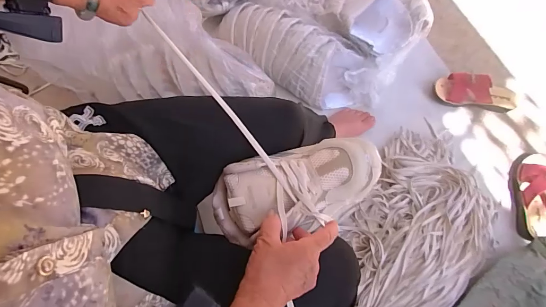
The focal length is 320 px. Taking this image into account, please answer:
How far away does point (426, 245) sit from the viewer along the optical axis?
0.736m

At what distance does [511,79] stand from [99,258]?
3.882 ft

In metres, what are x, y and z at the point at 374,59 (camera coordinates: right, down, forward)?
(0.258, -0.243, 0.847)

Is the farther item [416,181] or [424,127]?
[424,127]

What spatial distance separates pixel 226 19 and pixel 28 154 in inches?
30.22

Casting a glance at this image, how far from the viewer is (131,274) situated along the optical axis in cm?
26.9

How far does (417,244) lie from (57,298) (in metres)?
0.720

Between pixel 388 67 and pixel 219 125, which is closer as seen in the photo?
pixel 219 125

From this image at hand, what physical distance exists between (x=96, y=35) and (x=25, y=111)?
0.684 m

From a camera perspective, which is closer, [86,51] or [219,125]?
[219,125]

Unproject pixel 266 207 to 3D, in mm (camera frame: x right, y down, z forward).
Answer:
(-10, 69, 414)

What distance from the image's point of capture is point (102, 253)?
21.6cm

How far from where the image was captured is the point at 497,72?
1.036 m

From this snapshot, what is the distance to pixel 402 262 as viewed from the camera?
73.6cm

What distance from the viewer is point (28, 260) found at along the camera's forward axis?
16.3 centimetres

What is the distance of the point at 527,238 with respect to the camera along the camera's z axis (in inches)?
33.56

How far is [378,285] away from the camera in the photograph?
0.725 meters

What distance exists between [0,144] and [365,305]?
71.7 cm

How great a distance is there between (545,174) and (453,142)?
21.2cm

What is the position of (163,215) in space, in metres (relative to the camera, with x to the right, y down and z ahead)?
(-0.119, 0.066, 0.341)

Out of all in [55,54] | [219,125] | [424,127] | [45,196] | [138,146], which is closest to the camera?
[45,196]

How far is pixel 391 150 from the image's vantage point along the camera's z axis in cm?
86.6

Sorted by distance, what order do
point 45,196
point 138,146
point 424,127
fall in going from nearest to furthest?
point 45,196 < point 138,146 < point 424,127
